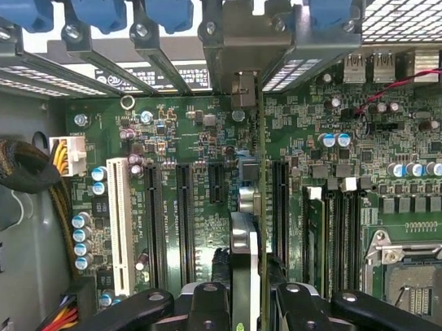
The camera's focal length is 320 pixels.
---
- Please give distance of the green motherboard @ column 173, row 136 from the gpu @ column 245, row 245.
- 97 millimeters
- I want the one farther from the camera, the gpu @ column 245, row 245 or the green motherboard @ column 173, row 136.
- The green motherboard
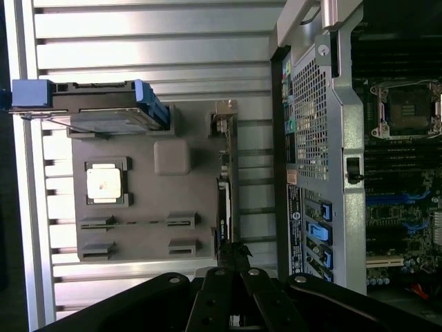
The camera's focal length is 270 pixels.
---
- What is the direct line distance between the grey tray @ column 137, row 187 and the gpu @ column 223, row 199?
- 133 millimeters
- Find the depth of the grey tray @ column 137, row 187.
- 360 millimeters
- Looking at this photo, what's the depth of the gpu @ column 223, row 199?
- 289 millimeters
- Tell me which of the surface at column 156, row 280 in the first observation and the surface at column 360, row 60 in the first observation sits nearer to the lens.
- The surface at column 360, row 60 in the first observation
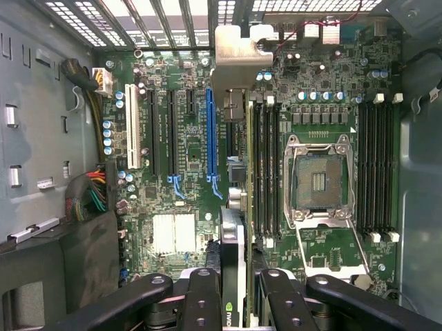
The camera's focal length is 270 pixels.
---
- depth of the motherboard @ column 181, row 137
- 290 millimeters
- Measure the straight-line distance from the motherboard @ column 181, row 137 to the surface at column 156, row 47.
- 96 millimeters
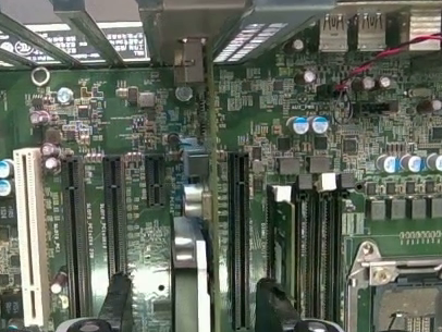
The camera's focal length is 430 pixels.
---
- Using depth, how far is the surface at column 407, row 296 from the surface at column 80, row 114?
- 192 millimeters
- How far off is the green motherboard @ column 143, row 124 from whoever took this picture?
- 209 millimeters
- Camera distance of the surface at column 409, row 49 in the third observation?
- 277 millimeters
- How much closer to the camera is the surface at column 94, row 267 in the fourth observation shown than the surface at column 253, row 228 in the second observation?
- 161 millimeters
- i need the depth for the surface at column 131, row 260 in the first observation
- 207 millimeters
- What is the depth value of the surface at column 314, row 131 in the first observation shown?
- 204 millimeters
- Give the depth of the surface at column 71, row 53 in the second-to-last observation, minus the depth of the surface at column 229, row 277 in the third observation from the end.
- 135 millimeters
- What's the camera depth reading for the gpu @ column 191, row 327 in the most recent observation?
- 146 millimeters
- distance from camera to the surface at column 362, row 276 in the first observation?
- 212 millimeters
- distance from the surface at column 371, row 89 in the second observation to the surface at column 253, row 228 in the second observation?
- 241 millimeters
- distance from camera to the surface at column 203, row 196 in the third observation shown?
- 295 millimeters
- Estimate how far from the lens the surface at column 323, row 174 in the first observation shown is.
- 204 millimeters
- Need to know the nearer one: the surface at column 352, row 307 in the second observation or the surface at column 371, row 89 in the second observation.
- The surface at column 352, row 307 in the second observation
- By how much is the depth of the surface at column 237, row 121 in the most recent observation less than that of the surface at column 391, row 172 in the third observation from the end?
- 141 millimeters
